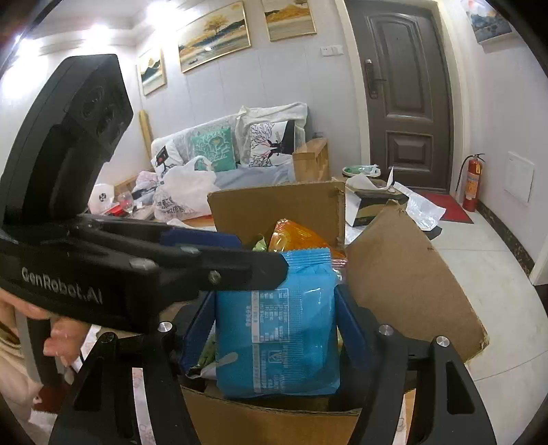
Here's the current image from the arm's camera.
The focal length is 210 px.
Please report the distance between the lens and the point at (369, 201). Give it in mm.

~343 mm

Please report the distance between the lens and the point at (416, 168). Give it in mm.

~1609 mm

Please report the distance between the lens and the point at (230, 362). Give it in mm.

~91 mm

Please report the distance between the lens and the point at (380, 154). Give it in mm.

~1674 mm

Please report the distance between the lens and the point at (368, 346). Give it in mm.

~64 mm

